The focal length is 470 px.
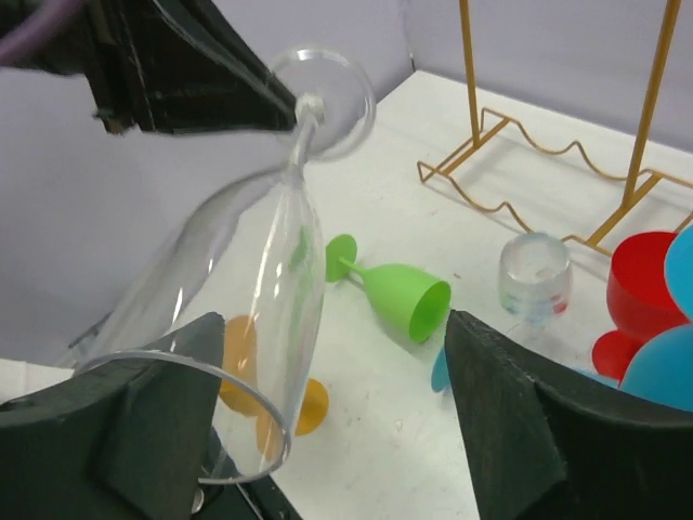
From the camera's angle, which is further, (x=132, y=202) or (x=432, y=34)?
(x=432, y=34)

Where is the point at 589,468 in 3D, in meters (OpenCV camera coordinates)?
(0.034, 0.029, 0.065)

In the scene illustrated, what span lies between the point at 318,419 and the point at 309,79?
16.85 inches

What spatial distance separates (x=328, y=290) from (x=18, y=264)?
17.42 inches

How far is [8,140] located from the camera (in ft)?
1.909

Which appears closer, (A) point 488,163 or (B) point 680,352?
(B) point 680,352

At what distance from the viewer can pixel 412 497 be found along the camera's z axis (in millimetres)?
492

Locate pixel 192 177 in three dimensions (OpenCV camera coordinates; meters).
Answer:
(-0.255, -0.136, 0.772)

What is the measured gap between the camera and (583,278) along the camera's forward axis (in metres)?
0.588

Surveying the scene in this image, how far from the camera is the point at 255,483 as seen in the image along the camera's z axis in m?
0.550

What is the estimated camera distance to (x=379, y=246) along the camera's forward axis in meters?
0.716

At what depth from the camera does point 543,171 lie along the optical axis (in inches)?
28.05

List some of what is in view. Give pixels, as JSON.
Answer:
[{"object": "bowl", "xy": [257, 282]}]

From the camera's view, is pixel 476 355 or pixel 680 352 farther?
pixel 680 352

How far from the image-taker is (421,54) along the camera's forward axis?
0.942 metres

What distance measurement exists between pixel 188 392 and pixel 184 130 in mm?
198

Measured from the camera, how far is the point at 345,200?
0.798 metres

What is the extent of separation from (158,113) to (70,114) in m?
0.452
